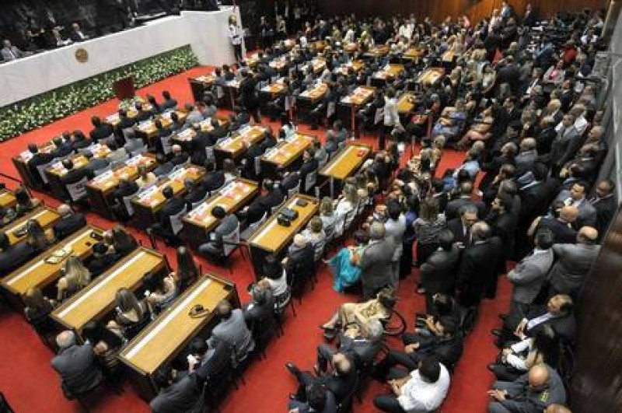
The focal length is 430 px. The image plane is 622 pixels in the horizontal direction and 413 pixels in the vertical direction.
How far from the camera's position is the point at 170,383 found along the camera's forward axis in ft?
14.6

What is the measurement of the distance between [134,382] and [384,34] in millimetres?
15119

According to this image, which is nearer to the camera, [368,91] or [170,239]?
[170,239]

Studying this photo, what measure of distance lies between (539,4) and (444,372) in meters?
18.8

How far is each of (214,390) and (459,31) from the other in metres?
14.8

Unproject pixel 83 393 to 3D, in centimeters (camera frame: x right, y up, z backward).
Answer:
(-270, -221, -505)

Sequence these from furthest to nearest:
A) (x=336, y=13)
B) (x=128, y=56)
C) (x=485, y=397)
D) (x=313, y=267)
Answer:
1. (x=336, y=13)
2. (x=128, y=56)
3. (x=313, y=267)
4. (x=485, y=397)

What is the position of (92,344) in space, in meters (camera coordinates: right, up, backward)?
(-2.63, -1.66, -5.12)

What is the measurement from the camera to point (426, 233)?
6109 millimetres

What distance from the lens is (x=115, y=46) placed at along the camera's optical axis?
14.6 metres

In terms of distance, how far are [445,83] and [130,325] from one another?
9594 millimetres

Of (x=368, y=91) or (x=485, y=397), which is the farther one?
(x=368, y=91)

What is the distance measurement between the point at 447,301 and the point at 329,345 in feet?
5.99

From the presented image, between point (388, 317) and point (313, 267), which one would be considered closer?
point (388, 317)

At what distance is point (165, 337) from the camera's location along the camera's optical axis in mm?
5109

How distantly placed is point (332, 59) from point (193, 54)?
6422mm

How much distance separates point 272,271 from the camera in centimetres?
554

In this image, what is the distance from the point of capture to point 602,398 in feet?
11.4

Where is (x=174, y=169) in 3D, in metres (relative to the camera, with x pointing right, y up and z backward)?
(-2.79, 0.76, -8.69)

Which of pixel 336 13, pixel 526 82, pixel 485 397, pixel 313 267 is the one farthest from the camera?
pixel 336 13

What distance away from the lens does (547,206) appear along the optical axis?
657 cm

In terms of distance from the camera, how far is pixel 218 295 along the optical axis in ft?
18.5

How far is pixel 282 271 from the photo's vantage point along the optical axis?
18.8ft
